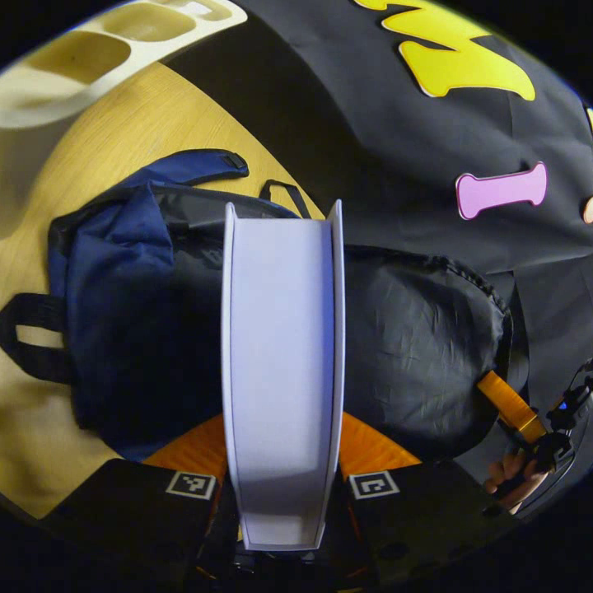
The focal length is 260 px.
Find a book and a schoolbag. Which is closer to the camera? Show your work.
Book: pixel (282, 346), depth ≈ 9.2 cm
Schoolbag: pixel (123, 304), depth ≈ 15.0 cm
Depths: 9.2 < 15.0
Closer: book
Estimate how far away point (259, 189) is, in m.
0.38
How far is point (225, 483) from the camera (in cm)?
7.4
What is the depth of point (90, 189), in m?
0.15
